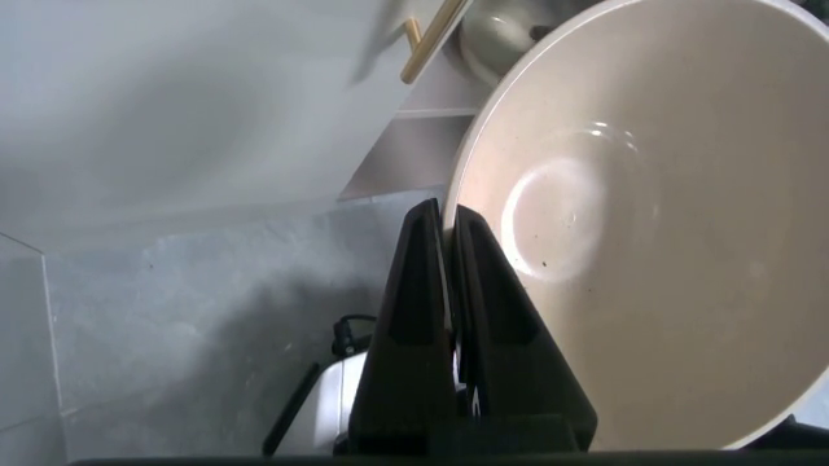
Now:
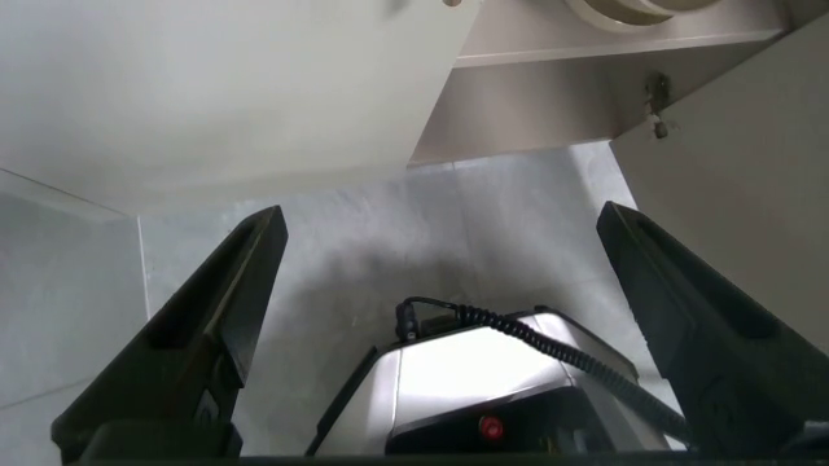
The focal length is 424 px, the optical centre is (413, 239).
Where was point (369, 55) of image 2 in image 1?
[332, 108]
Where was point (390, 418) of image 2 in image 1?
[336, 426]
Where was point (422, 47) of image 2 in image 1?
[373, 104]
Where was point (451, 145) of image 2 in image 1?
[371, 181]
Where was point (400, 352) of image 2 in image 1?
[342, 364]
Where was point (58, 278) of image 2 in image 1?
out of view
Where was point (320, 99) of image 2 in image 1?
[282, 140]
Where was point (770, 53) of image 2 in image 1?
hidden
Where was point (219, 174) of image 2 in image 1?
[163, 206]
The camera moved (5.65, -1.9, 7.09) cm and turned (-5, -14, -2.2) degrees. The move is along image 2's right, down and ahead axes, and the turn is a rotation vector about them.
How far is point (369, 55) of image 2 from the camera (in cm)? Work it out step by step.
Same point in image 1: (332, 108)
Lens distortion: small
Corrected for the turn = (332, 108) rotated by (5, 14, 2.2) degrees = (442, 67)
Disparity in x = 442 − 369 = 73 px
Pixels from centre = 442 − 413 = 29 px
Depth = (focal length × move right − pixels from centre × move ahead) ÷ disparity = (424 × 5.65 − 29 × 7.09) ÷ 73 = (2395.6 − 205.61) ÷ 73 = 2189.99 ÷ 73 = 30.0 cm
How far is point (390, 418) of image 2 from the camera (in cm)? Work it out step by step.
Same point in image 1: (336, 426)
Lens distortion: small
Corrected for the turn = (336, 426) rotated by (5, 14, 2.2) degrees = (435, 380)
Disparity in x = 435 − 390 = 45 px
Pixels from centre = 435 − 413 = 22 px
Depth = (focal length × move right − pixels from centre × move ahead) ÷ disparity = (424 × 5.65 − 22 × 7.09) ÷ 45 = (2395.6 − 155.98) ÷ 45 = 2239.62 ÷ 45 = 49.8 cm
